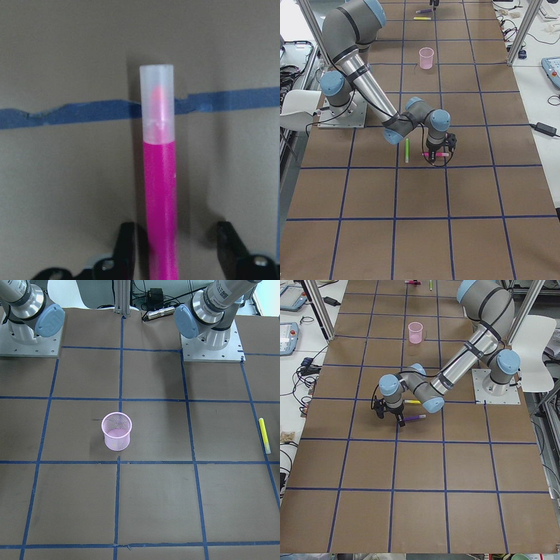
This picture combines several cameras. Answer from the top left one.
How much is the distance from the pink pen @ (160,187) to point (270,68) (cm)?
7.9 cm
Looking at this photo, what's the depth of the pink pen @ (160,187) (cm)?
13.1 cm
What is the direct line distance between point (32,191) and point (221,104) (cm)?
10.8 cm
